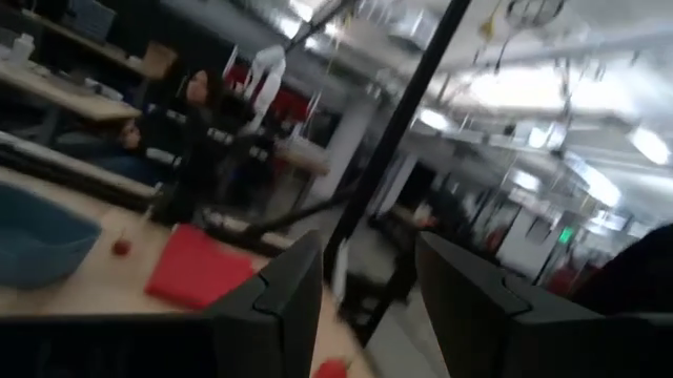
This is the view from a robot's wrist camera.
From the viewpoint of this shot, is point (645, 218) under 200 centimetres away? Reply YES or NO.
NO.
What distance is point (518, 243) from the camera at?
It's 4.308 metres away.
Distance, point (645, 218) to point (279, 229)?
Somewhere around 4.765 metres.
